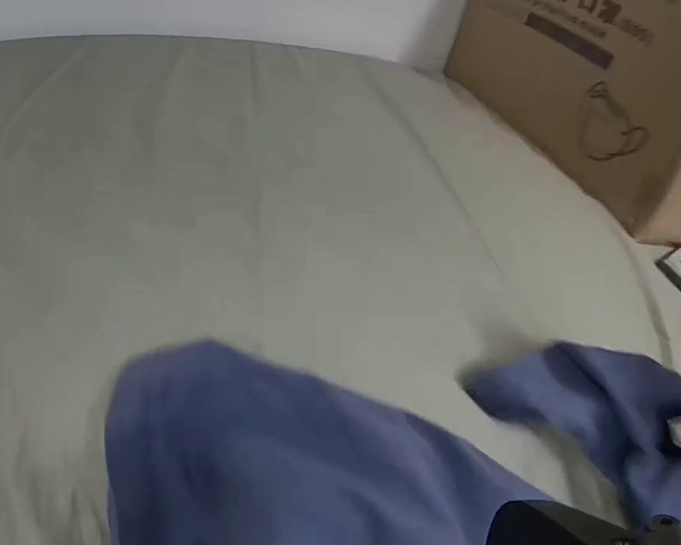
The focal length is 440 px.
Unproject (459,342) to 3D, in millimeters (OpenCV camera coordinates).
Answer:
(84, 47, 301)

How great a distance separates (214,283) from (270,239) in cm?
6.3

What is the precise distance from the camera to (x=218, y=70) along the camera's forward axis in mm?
565

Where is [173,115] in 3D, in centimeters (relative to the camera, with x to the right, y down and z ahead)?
(-17.0, -16.9, 42.4)

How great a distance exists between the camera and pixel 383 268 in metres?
0.332

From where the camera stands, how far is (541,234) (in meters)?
0.477

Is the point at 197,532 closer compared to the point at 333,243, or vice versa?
the point at 197,532

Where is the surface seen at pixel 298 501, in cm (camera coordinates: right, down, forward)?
(-1.4, 9.7, 17.0)

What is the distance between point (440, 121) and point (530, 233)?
271 mm

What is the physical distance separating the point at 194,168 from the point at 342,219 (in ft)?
0.440

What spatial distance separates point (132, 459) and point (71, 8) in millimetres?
766

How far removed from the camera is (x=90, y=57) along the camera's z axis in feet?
1.680

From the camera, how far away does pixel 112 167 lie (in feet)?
1.072

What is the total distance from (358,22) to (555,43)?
39.3 cm

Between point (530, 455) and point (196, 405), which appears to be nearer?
point (196, 405)

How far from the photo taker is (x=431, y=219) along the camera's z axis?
0.413 meters

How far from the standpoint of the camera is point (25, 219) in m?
0.255

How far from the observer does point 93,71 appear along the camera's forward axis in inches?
18.60

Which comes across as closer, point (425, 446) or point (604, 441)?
point (425, 446)

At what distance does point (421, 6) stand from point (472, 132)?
0.398 m

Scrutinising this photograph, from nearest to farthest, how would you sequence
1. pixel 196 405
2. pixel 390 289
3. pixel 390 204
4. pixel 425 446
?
1. pixel 196 405
2. pixel 425 446
3. pixel 390 289
4. pixel 390 204

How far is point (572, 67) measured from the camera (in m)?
0.681

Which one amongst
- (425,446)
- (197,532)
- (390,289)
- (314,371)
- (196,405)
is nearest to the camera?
(197,532)
